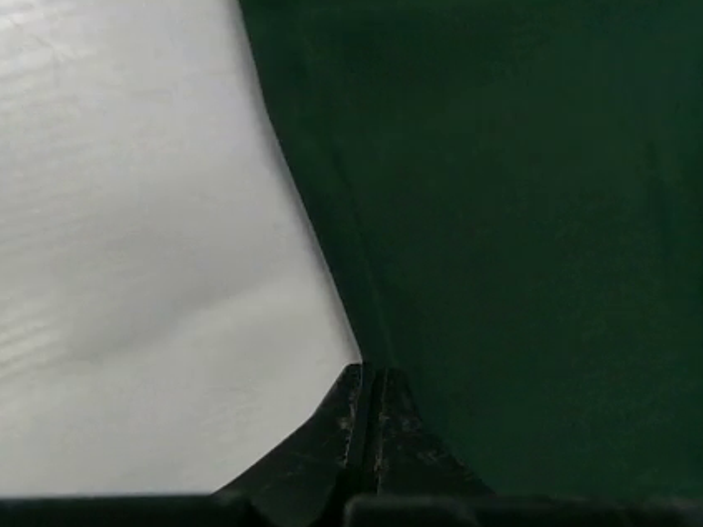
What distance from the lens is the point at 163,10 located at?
0.524ft

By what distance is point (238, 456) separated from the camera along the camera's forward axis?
203 millimetres

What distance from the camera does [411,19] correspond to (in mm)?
172

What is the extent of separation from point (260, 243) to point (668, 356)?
0.516ft

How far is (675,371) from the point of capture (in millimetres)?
236

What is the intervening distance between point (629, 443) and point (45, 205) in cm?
21.5

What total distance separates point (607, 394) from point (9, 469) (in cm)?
19.6

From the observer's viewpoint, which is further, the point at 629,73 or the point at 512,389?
the point at 512,389

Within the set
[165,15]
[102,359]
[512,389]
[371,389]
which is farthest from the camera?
[512,389]

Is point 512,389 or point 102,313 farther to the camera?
point 512,389

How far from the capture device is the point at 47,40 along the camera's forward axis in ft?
0.51

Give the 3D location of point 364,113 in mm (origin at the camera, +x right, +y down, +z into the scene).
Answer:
(4, -39, 176)

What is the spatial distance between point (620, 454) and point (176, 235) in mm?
184

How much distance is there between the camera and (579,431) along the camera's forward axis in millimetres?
233

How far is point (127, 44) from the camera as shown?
0.526 ft

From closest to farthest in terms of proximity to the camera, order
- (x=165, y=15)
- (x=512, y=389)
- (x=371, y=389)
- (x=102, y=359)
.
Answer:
(x=371, y=389) < (x=165, y=15) < (x=102, y=359) < (x=512, y=389)

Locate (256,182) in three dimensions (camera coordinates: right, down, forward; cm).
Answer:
(-2.5, -2.1, 17.8)

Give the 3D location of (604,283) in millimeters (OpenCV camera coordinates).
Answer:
(85, 7, 213)

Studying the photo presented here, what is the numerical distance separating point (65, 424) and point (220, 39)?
0.11m

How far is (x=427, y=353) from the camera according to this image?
205mm

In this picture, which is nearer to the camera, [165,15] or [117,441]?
[165,15]

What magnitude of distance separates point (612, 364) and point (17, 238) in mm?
190

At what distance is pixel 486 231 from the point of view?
196mm
